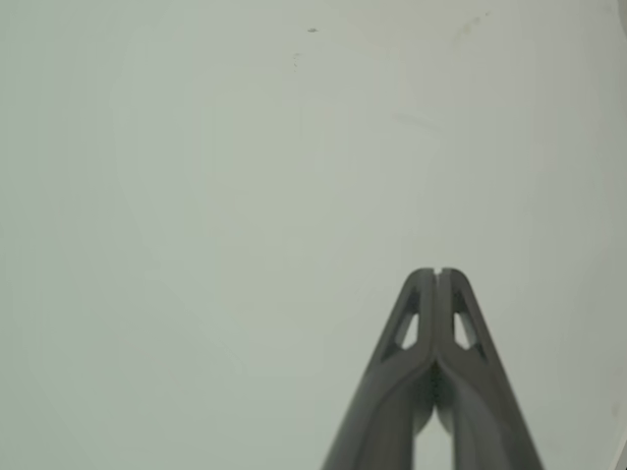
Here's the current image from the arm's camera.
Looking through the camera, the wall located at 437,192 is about 606 millimeters away.
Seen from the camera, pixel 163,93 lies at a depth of 621 millimeters.
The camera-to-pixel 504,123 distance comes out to 556 millimeters.
